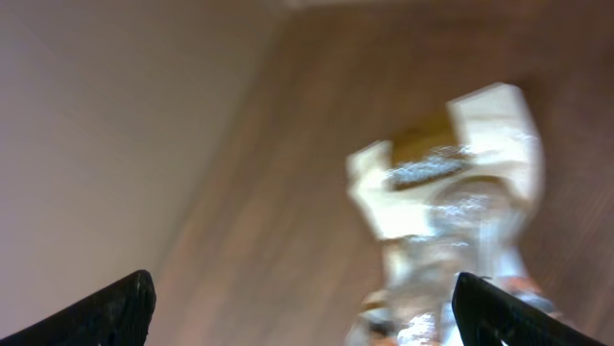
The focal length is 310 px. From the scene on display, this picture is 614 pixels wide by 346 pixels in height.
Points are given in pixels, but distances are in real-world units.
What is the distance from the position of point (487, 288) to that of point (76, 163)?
1.685 ft

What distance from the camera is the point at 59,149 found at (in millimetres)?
417

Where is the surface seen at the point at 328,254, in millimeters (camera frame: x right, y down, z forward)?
(26, 87, 332)

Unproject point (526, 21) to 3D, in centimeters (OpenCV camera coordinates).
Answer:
(19.9, -13.5, 27.6)

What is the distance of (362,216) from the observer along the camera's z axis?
0.321 meters

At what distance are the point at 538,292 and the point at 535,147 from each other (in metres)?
0.107

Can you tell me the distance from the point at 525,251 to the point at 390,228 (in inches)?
3.92

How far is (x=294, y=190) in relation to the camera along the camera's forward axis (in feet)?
1.305

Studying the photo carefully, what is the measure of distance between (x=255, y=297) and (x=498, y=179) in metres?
0.293

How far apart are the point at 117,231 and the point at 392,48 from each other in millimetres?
492

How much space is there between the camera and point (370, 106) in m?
0.361

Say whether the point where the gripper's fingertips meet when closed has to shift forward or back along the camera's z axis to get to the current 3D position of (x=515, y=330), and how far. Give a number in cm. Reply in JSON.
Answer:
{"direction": "back", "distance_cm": 2.7}

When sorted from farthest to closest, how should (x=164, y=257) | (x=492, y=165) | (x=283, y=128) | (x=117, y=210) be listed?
(x=164, y=257) > (x=117, y=210) > (x=283, y=128) > (x=492, y=165)

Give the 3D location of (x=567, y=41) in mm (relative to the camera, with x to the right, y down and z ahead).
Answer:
(213, -106, 250)

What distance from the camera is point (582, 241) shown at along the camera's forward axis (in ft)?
0.674

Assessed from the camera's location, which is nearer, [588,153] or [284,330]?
[588,153]

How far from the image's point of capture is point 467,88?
291mm

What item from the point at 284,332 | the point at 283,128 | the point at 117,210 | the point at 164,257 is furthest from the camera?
the point at 164,257

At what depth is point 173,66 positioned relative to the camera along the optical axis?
0.470m

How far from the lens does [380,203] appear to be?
0.294 metres

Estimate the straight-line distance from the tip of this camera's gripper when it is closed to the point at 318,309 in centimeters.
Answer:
24.8

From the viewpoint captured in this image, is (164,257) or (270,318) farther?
(164,257)

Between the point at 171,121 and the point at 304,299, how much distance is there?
0.345 m

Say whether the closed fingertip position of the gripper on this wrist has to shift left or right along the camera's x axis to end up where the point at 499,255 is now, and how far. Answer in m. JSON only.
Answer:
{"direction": "right", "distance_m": 0.139}

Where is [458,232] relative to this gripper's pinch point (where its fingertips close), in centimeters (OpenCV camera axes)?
(12.0, 1.2, 14.6)

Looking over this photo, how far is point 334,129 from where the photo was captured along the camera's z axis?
387 mm
